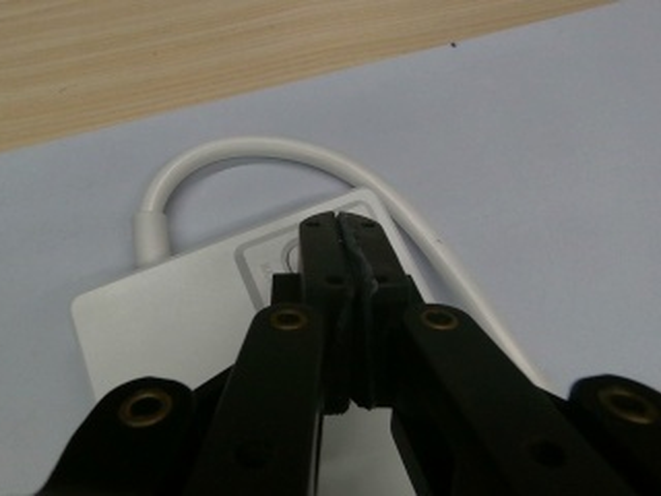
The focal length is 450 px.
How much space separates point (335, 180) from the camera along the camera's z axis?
153mm

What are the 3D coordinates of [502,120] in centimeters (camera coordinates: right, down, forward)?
(6.4, -4.7, 17.0)

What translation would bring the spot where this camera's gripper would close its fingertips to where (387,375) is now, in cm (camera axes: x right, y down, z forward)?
(0.7, 1.5, -3.4)

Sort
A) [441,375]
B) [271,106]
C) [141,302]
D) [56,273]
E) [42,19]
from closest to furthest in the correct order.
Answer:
[441,375], [141,302], [56,273], [271,106], [42,19]

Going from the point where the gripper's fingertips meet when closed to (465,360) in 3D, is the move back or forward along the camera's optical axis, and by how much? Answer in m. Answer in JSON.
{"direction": "back", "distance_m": 0.048}

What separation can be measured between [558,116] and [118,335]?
6.64 inches

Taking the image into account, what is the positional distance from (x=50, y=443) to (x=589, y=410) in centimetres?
12.7

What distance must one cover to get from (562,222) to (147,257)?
13.6cm

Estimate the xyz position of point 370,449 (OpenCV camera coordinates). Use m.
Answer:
(0.009, 0.046, 0.103)

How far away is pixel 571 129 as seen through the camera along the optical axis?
0.172 metres

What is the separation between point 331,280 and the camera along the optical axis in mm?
83

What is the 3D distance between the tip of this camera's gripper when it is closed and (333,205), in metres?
0.021

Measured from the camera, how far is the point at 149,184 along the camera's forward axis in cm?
13.5

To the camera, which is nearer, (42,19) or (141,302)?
(141,302)

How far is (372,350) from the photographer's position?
0.080 m

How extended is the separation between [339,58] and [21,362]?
16.5 centimetres

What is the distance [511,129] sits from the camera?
169mm

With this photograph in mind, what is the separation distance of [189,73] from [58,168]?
2.78 inches

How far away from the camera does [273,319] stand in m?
0.073

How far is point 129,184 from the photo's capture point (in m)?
0.143

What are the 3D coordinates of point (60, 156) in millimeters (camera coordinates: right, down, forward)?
(-90, -31, 144)

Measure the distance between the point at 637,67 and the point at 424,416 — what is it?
0.188 meters

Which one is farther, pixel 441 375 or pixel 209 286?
pixel 209 286

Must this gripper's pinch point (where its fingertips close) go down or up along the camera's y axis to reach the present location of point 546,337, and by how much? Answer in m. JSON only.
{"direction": "down", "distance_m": 0.021}

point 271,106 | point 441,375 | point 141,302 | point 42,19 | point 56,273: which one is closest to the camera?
point 441,375

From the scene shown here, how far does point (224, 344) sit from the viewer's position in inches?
4.21
